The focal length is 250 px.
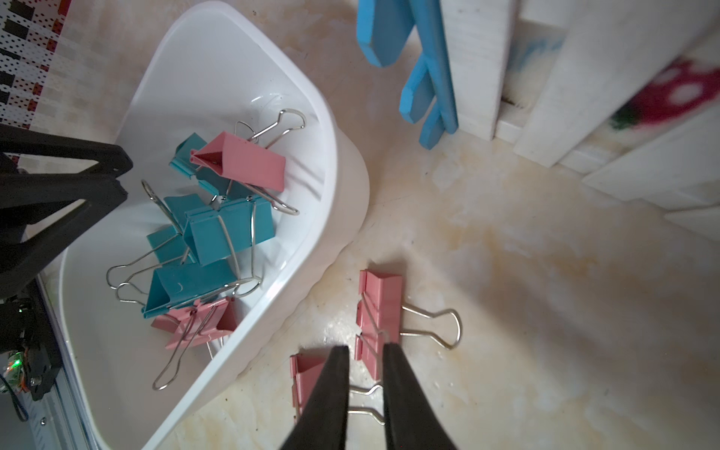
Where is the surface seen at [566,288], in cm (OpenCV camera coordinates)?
(9.8, 3.0, 12.1)

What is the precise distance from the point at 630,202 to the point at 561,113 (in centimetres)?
6.6

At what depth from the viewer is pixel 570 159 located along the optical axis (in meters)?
0.115

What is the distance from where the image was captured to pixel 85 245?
0.198 m

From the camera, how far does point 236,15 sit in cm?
13.1

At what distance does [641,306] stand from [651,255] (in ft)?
0.069

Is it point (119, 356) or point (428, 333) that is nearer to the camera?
point (428, 333)

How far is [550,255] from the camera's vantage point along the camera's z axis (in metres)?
0.124

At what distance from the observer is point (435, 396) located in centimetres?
14.1

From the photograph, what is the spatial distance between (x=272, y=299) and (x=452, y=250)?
0.097 m

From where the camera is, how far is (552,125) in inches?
3.69

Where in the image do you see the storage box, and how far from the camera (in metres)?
(332, 163), 0.102 metres

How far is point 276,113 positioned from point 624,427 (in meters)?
0.262

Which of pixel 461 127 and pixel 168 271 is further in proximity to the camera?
pixel 168 271

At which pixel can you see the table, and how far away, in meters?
[546,312], 0.123 meters

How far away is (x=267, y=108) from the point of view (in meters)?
0.203

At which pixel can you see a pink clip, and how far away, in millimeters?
(380,307), 136 millimeters

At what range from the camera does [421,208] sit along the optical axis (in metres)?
0.151

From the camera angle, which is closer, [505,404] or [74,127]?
[505,404]

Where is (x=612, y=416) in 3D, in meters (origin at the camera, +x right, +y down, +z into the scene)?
(0.111, 0.080, 0.111)
